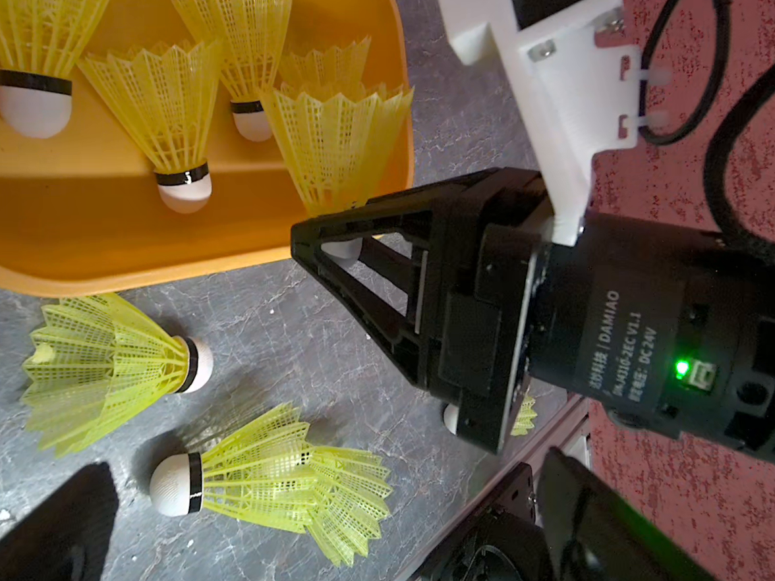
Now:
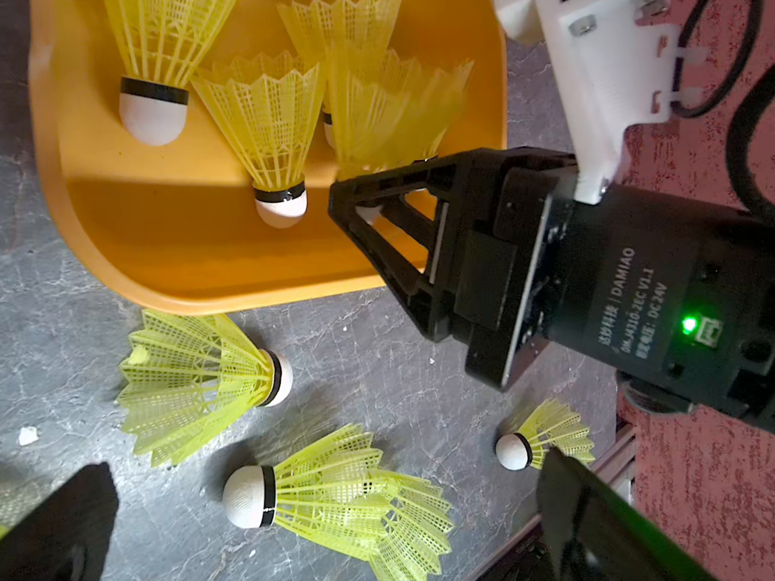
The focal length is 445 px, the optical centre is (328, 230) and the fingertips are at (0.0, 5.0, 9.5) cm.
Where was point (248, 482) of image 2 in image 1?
[173, 469]
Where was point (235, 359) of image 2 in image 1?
[133, 342]
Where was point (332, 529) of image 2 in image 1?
[262, 506]
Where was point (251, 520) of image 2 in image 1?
[178, 507]
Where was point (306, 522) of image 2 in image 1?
[235, 501]
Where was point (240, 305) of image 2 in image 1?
[137, 282]
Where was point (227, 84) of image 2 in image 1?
[109, 70]
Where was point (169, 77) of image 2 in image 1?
[48, 67]
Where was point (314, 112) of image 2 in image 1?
[208, 92]
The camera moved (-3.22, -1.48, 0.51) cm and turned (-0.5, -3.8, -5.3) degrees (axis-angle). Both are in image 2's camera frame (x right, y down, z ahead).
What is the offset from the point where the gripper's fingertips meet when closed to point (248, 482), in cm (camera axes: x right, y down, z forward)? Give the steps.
Match in image 1: (173, 469)
Lens distortion: small
With the camera's turn undone = (173, 469) rotated by (0.5, 3.8, 5.3) degrees = (185, 445)
Shift in x = 185 - 248 = -63 px
Pixels from centre = 185 - 328 = -143 px
Depth = (focal length * move right - pixels from centre * move ahead) / shift = (445 * (-3.22) - (-143) * 0.51) / (-63) = (-1432.9 - (-72.93)) / (-63) = -1359.97 / (-63) = 21.6 cm
Right of the camera: about -3.9 cm
Down from the camera: about 11.5 cm
Offset = (right, down, depth) - fingertips = (-3.9, 11.5, 21.6) - (0.0, 5.0, 9.5) = (-3.9, 6.5, 12.1) cm
Between the fingers? no
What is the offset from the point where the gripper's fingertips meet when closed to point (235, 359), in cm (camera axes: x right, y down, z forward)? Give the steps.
Match in image 1: (133, 342)
Lens distortion: small
With the camera's turn undone = (133, 342) rotated by (0.5, 3.8, 5.3) degrees = (159, 318)
Shift in x = 159 - 235 = -76 px
Pixels from centre = 159 - 328 = -169 px
Depth = (focal length * move right - pixels from centre * move ahead) / shift = (445 * (-3.22) - (-169) * 0.51) / (-76) = (-1432.9 - (-86.19)) / (-76) = -1346.71 / (-76) = 17.7 cm
Right of the camera: about -3.7 cm
Down from the camera: about 4.8 cm
Offset = (right, down, depth) - fingertips = (-3.7, 4.8, 17.7) - (0.0, 5.0, 9.5) = (-3.7, -0.2, 8.2) cm
Between the fingers? no
